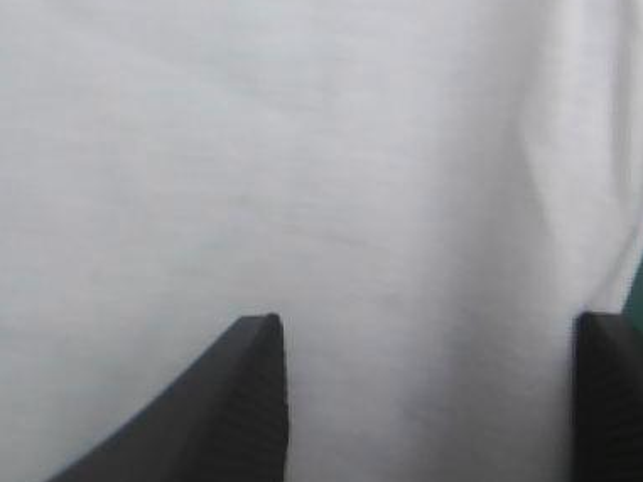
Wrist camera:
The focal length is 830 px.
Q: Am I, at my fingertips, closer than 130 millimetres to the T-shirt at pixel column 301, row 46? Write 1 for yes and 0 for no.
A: 1
